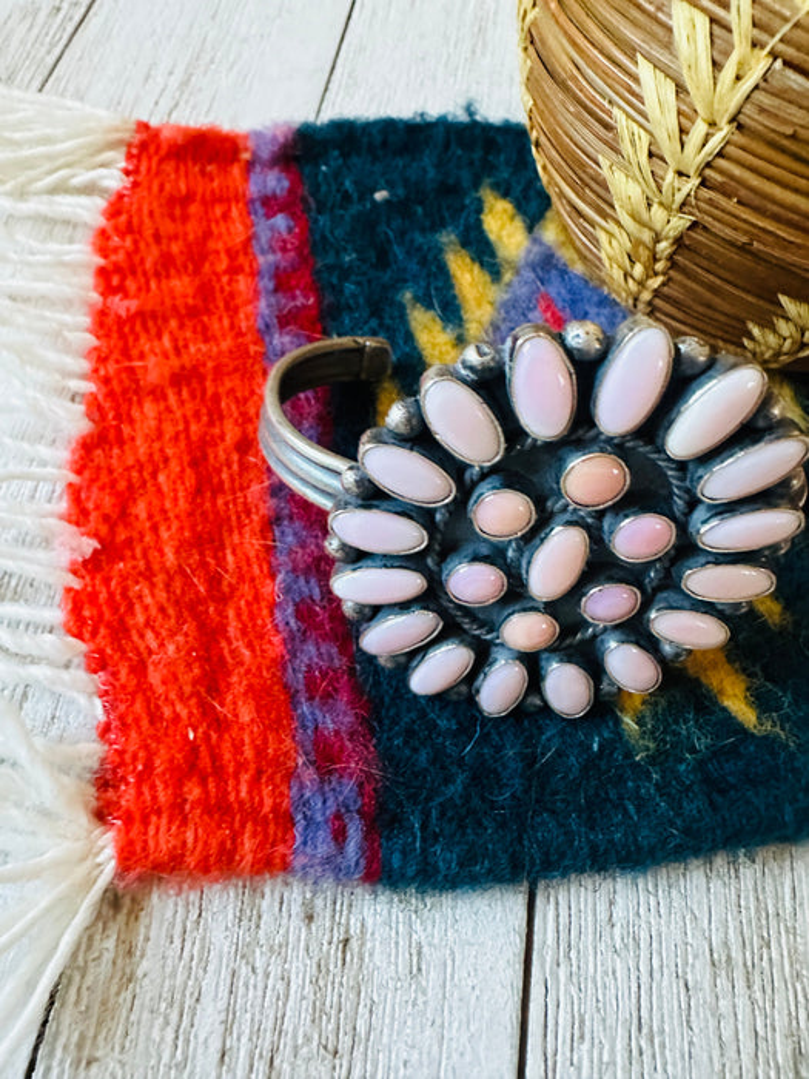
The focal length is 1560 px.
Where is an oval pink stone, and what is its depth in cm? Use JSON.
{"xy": [634, 381], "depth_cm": 17.0}
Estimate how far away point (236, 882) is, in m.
0.19
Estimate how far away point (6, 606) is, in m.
0.21
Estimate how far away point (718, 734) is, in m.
0.20
